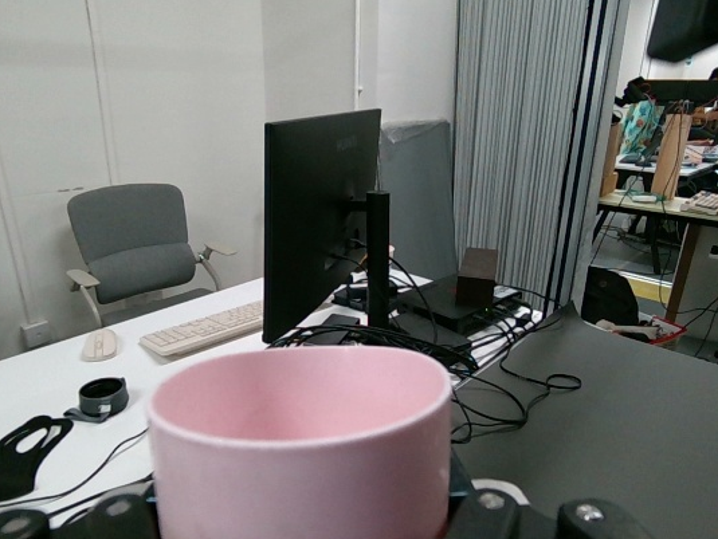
Report the depth value at pixel (607, 15). Give it in feet.
Answer: 3.2
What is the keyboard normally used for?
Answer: Typing on a computer
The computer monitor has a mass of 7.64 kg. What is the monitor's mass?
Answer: 7.64 kg
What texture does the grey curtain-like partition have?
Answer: It has narrow vertical pleats or ridges.
From pixel (142, 114), how far is the pink cup @ (303, 467), in feet?
Answer: 7.7
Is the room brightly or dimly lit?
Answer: The room is fairly brightly lit.
In this picture, how far from the camera is pixel (48, 244), in feet?
Answer: 6.6
Distance of the pink cup @ (303, 467) from camera < 0.5 feet? Yes or no?
Answer: yes
